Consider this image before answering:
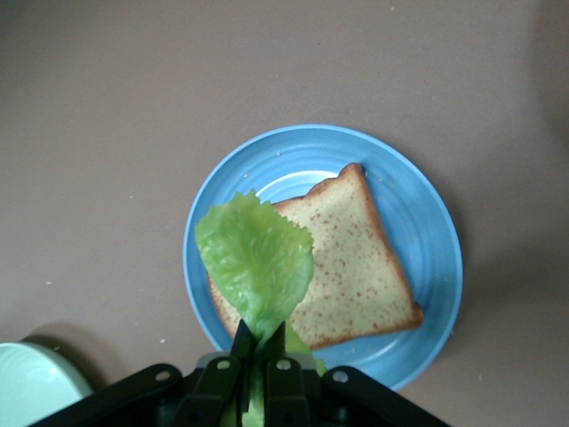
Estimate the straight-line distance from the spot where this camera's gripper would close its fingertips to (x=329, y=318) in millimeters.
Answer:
89

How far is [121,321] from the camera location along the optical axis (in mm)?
344

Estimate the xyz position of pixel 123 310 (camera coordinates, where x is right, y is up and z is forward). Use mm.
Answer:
(-164, -95, 342)

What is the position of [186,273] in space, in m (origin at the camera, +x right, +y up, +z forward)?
(-0.082, -0.048, 0.280)

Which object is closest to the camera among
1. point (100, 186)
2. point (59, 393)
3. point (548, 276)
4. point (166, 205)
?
point (548, 276)

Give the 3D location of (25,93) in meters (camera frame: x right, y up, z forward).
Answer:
(-0.273, 0.126, 0.355)

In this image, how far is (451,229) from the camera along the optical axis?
21.6cm

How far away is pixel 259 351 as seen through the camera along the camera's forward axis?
0.429 ft

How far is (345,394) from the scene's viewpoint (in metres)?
0.102

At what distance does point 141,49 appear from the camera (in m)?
0.302

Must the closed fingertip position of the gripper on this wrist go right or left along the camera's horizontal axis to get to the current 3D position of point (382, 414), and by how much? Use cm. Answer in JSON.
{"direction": "right", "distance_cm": 3.7}

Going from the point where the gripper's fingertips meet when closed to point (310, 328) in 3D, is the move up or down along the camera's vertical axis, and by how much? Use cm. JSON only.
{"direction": "down", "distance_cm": 2.2}

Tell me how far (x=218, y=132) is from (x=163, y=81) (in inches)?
2.81

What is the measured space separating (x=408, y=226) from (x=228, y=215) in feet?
0.427

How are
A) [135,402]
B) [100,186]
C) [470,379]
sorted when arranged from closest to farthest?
[135,402], [470,379], [100,186]

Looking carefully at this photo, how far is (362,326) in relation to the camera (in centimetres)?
23.5

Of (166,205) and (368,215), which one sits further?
(166,205)

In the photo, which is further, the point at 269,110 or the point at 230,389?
the point at 269,110

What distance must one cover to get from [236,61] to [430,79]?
14.8cm

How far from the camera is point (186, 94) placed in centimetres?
29.2

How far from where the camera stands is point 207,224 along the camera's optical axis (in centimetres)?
16.0

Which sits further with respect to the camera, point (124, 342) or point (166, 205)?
point (124, 342)

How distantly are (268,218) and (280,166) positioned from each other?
0.329 feet

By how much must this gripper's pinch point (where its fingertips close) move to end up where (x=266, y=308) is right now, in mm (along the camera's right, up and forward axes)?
(2, 22, -23)

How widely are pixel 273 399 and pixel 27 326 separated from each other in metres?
0.429

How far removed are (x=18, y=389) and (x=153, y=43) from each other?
0.404 metres

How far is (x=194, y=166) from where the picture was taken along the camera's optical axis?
0.973 ft
